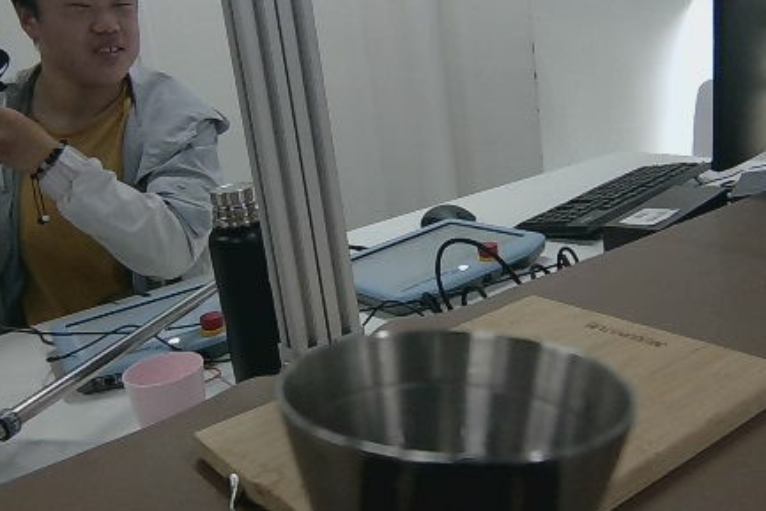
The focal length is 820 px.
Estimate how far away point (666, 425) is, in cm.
49.2
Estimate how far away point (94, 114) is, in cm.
135.3
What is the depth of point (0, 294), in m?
1.44
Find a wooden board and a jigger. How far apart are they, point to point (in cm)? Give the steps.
Wooden board: pixel (697, 389), depth ≈ 52.8 cm
Jigger: pixel (434, 412), depth ≈ 13.0 cm
Gap across the image ≈ 21.3 cm
Depth gap = 52.8 - 13.0 = 39.8 cm
Straight-line distance = sqrt(gap across the image^2 + depth gap^2) = sqrt(21.3^2 + 39.8^2) = 45.1 cm
